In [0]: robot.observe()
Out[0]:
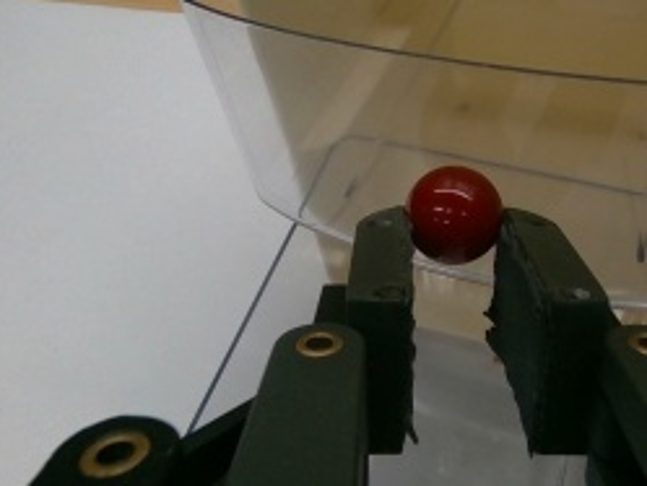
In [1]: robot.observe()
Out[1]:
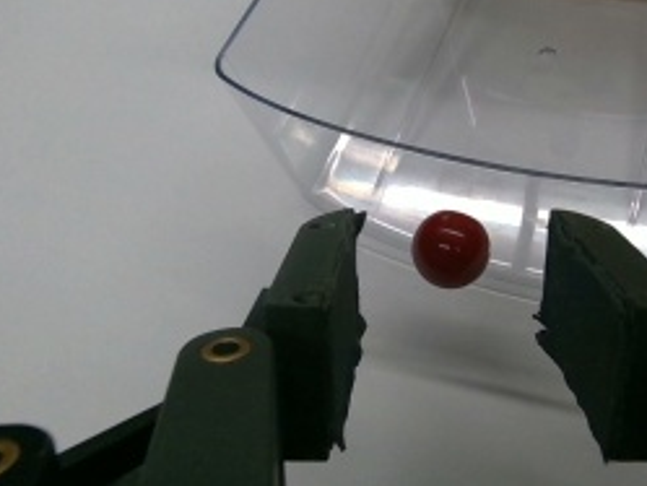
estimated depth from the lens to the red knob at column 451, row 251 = 0.120 metres
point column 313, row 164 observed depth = 0.195 metres
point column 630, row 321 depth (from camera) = 0.066 metres
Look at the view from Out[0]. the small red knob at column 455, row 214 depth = 0.101 metres
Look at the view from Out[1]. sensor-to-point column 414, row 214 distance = 0.172 metres
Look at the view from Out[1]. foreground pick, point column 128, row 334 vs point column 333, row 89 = point column 128, row 334
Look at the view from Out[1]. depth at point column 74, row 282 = 0.193 metres
